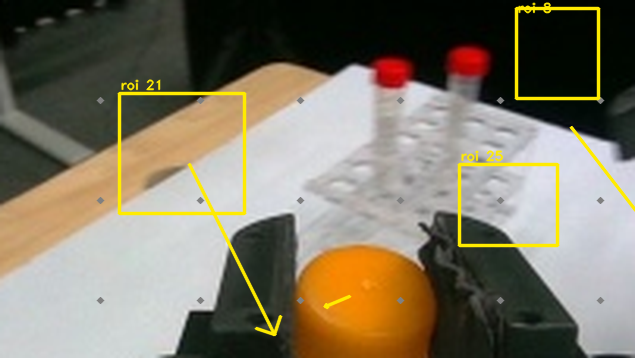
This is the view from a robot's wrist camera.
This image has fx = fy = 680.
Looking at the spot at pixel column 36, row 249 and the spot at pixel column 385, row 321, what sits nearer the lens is the spot at pixel column 385, row 321.
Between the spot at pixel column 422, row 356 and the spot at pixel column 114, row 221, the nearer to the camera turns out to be the spot at pixel column 422, row 356.
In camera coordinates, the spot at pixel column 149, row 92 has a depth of 2.04 metres.
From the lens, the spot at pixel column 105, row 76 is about 2.11 metres away.
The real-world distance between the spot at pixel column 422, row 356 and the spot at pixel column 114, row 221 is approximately 0.42 metres.
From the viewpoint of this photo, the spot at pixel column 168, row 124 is 0.64 metres away.
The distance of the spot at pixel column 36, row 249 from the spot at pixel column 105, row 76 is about 1.73 metres.
